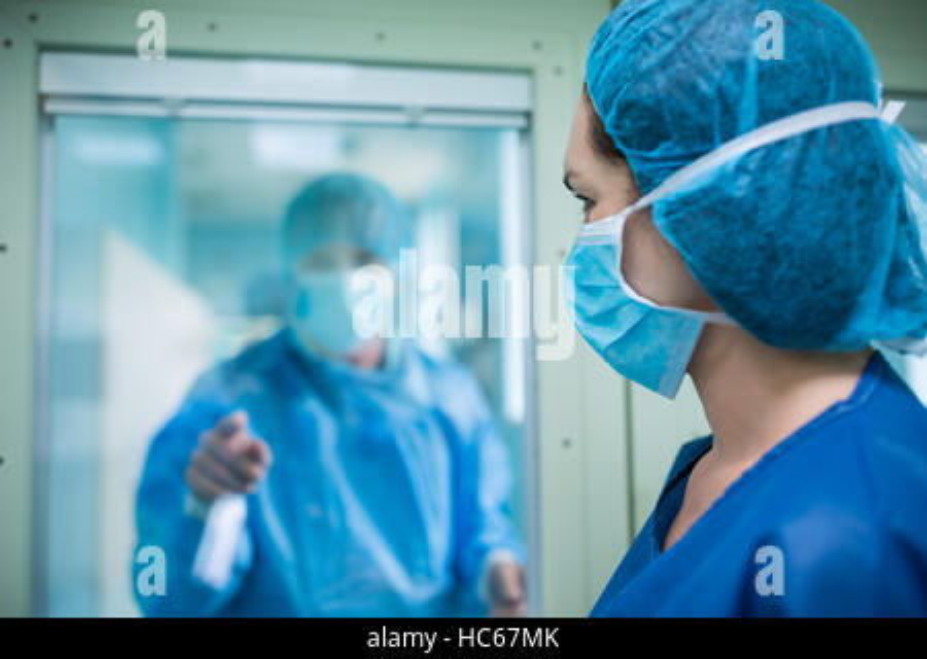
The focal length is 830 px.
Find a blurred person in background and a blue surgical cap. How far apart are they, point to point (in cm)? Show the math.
Blurred person in background: pixel (334, 454), depth ≈ 139.7 cm
Blue surgical cap: pixel (345, 219), depth ≈ 148.3 cm
Difference in the image plane ≈ 40.9 cm
Depth difference = 148.3 - 139.7 = 8.6 cm
Straight-line distance = √(difference in the image plane² + depth difference²) = √(40.9² + 8.6²) = 41.8 cm
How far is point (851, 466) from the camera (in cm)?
71.4
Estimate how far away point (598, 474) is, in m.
1.10
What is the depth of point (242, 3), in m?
1.06
